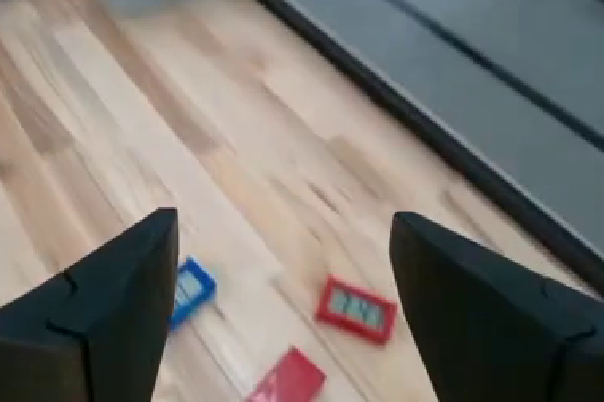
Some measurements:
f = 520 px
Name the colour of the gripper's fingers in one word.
Black
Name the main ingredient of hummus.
Chickpeas
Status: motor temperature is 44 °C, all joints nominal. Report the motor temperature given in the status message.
The motor temperature is 44 °C.
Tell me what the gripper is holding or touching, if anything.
The gripper doesn't appear to be holding or touching anything.
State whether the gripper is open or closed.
The gripper is open.
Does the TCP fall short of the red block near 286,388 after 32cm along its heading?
No.
